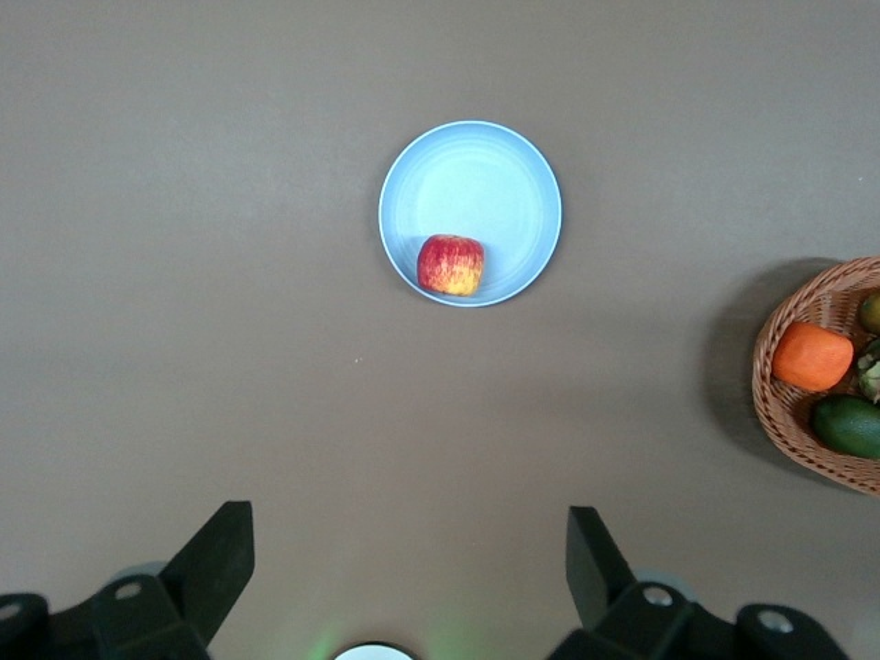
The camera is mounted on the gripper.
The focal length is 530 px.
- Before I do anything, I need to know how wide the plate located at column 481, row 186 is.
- 0.201 m.
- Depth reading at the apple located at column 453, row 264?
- 0.547 m.
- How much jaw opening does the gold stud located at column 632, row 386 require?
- I can't tell, because I don't see any gold stud.
